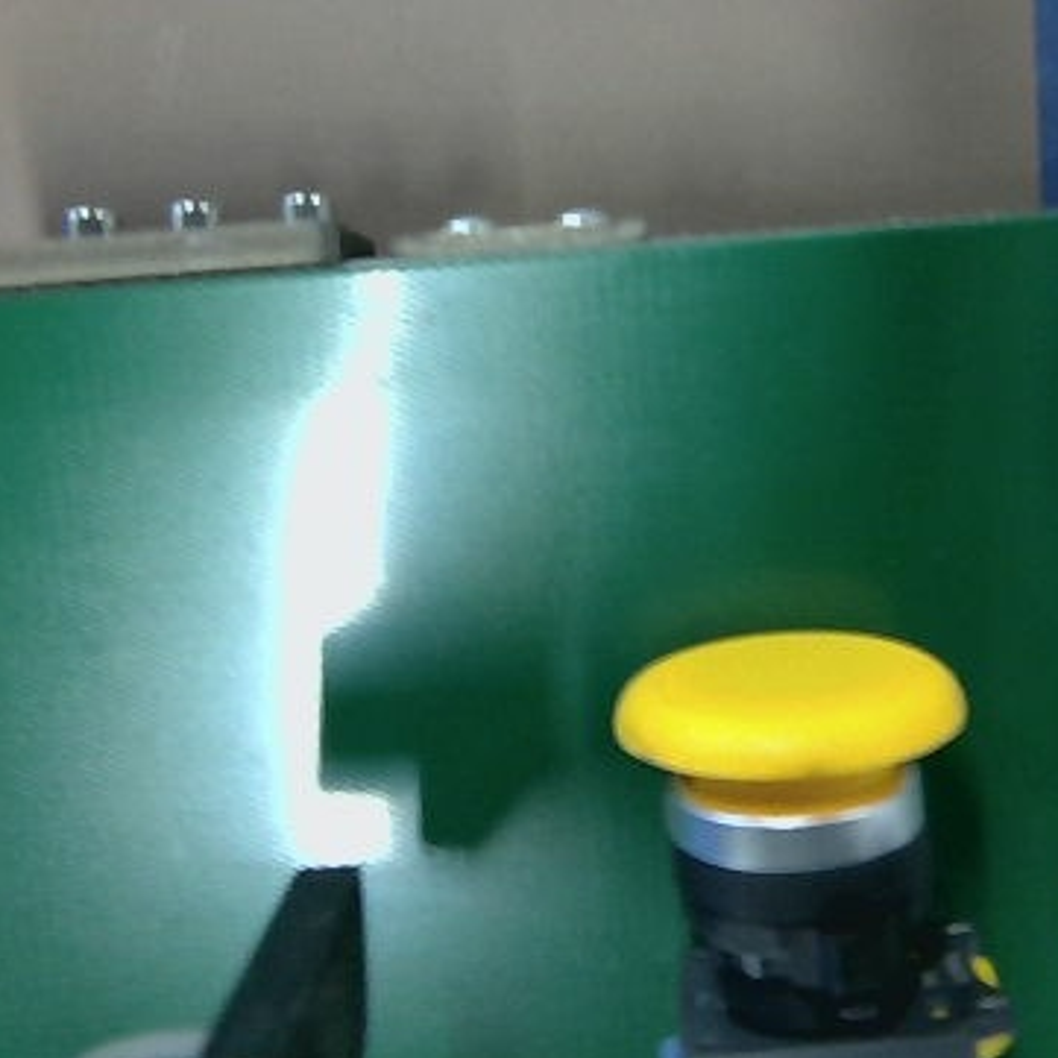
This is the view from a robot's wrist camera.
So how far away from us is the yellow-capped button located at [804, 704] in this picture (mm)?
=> 158 millimetres
